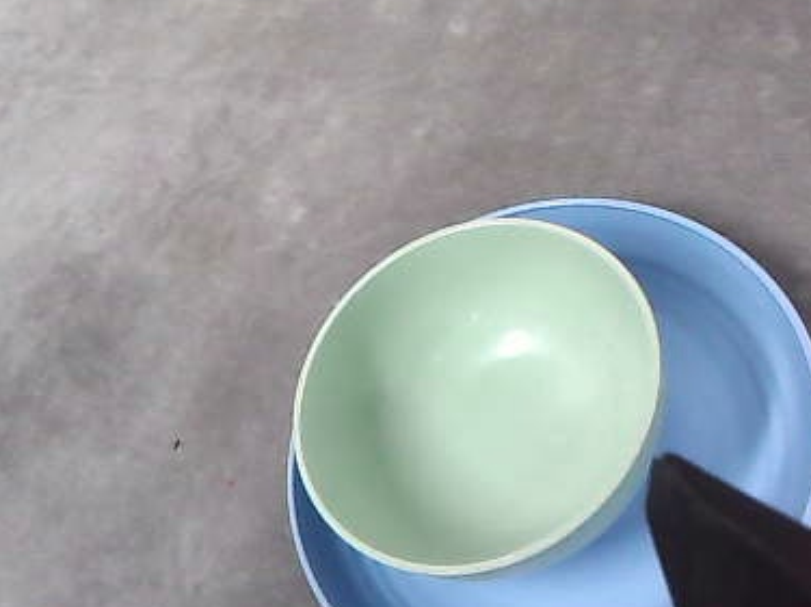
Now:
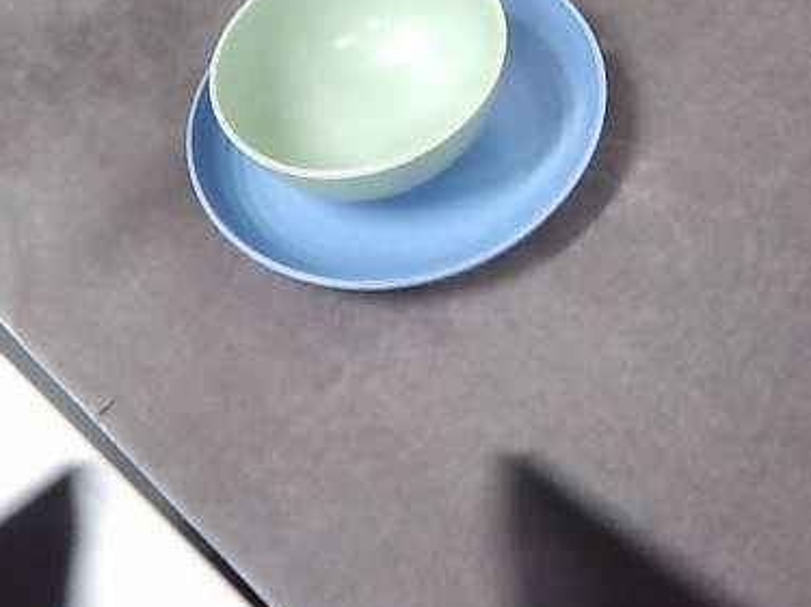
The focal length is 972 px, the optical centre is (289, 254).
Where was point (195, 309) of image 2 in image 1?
out of view
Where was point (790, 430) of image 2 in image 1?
out of view
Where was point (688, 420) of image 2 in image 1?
out of view
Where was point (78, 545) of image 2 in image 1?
on the gripper
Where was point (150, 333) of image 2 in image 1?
out of view
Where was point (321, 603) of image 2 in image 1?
out of view
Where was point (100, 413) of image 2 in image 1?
out of view
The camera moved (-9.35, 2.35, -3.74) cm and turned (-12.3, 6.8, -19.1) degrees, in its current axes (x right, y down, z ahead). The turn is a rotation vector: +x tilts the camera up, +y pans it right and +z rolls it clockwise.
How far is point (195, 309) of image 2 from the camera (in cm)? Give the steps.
Match in image 1: out of view, so can't triangulate
Depth ≈ 46.0 cm
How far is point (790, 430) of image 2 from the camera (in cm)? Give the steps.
Match in image 1: out of view, so can't triangulate
Depth ≈ 36.8 cm
